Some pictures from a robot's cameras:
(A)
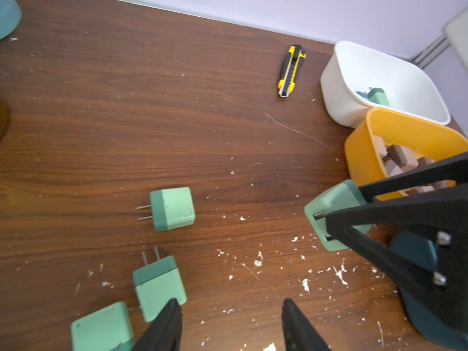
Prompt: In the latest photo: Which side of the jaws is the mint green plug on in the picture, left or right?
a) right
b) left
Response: b

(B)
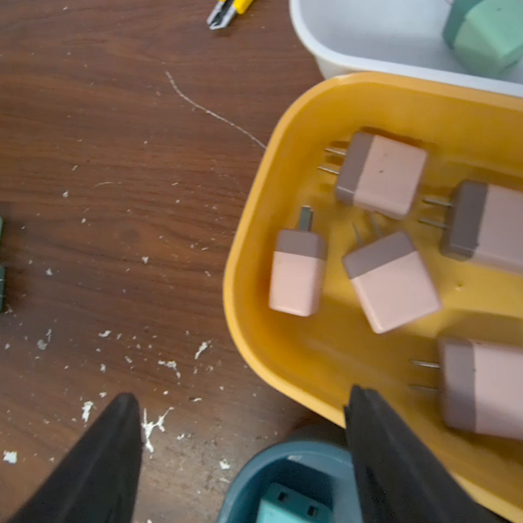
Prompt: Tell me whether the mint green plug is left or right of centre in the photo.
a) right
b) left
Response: a

